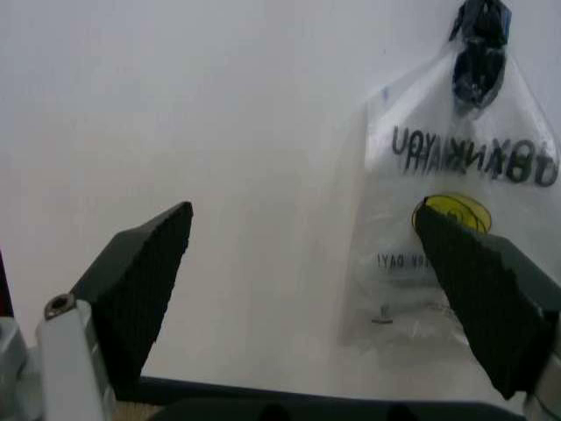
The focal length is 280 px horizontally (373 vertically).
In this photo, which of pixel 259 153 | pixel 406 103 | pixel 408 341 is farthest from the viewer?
pixel 408 341

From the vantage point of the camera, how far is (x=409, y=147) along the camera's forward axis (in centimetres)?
40.7

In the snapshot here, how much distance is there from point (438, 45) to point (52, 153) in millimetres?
638

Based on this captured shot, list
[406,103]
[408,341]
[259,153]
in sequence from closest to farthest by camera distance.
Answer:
1. [406,103]
2. [259,153]
3. [408,341]

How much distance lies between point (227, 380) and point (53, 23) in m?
0.55

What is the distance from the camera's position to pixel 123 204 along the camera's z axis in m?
0.49

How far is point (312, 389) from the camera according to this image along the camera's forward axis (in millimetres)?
580

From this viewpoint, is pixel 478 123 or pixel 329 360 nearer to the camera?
pixel 478 123

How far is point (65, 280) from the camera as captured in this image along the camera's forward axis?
53.3 centimetres

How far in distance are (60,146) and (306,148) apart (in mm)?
414

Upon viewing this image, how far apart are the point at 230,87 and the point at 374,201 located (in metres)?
0.26

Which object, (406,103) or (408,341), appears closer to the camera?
(406,103)

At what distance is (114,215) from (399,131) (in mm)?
480

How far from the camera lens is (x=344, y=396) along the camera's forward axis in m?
0.58

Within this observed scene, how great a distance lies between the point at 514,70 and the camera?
0.40 m

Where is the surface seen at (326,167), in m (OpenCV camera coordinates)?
(0.078, -0.057, 0.472)

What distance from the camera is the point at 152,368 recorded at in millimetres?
574

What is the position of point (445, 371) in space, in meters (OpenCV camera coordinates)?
(0.332, 0.237, 0.563)

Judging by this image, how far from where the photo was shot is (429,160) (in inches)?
16.90

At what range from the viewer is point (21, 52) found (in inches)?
17.29

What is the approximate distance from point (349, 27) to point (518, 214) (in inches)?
12.90

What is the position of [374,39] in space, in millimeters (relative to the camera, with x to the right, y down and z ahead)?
(143, -196, 425)
